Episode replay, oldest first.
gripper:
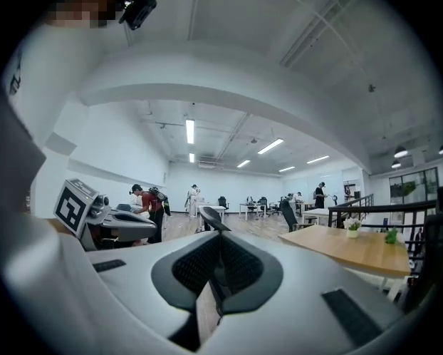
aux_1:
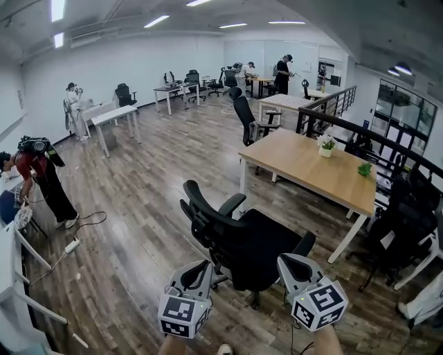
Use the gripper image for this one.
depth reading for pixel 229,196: 584 cm
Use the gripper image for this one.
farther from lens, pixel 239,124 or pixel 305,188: pixel 305,188
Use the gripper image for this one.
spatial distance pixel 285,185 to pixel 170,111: 653 cm
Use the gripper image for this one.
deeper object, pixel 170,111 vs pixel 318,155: pixel 318,155
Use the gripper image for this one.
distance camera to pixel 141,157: 281 cm
